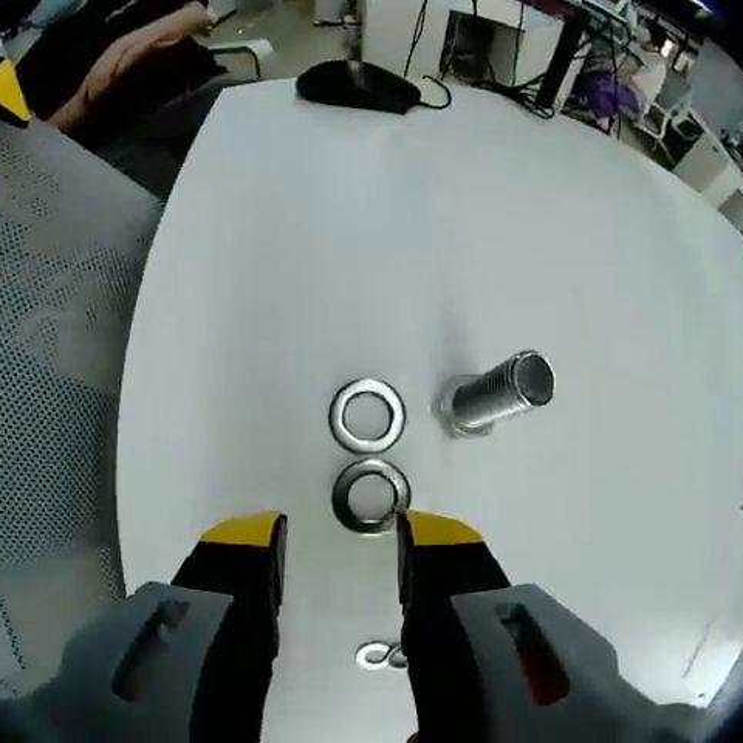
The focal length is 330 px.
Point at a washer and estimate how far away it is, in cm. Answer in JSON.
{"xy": [381, 390], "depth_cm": 15.9}
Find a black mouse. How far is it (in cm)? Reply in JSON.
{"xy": [386, 96], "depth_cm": 20.5}
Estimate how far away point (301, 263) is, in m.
0.180
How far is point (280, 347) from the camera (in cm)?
16.8
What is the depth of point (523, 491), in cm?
14.4
